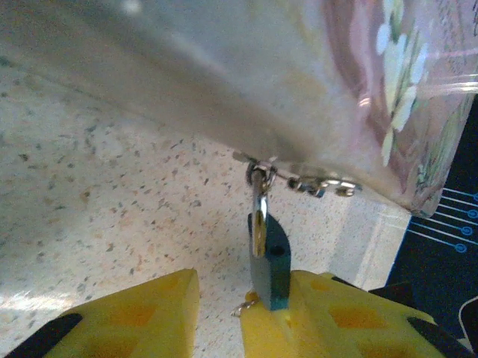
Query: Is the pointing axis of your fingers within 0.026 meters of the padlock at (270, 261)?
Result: yes
